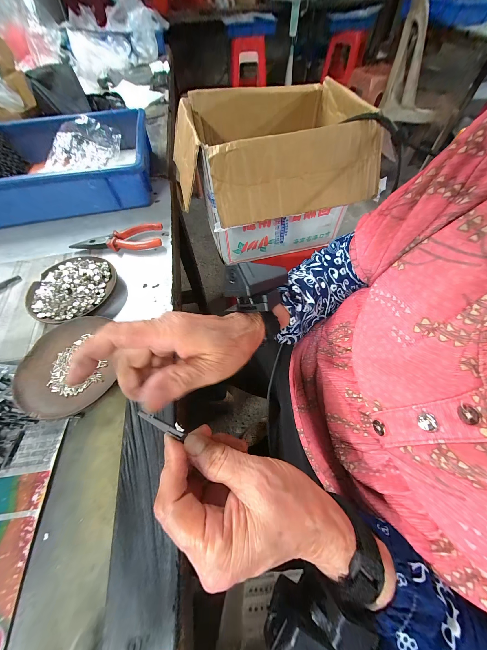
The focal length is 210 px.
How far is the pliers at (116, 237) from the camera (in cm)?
35.2
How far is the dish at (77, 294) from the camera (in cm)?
29.7
